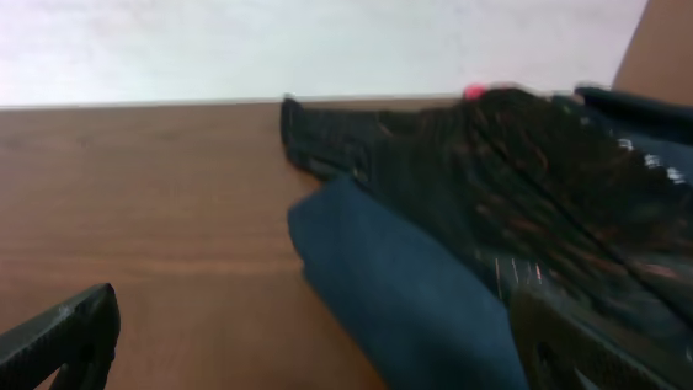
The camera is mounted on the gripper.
the cloth near 543,202 offset left or right of the fingertips (mm; positive means right) ... +204
the navy garment near 411,304 lateral offset from jaws (mm; use signs: + is right) ... +62
approach-axis distance from the gripper tips to the navy garment near 411,304 (mm) ... 122
remaining fingertip advance to the cloth near 543,202 (mm) ... 238
